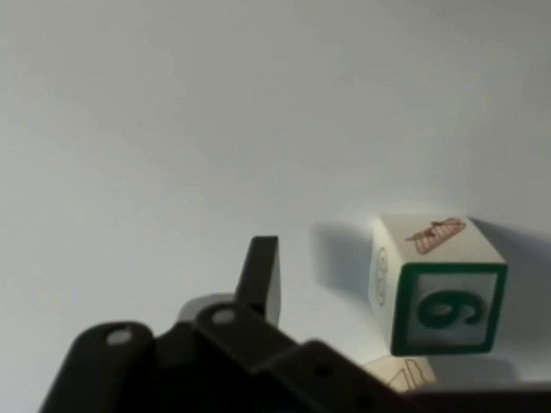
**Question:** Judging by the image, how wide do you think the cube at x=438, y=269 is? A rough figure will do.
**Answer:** 4 centimetres

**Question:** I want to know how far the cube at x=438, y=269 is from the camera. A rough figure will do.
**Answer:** 16 centimetres

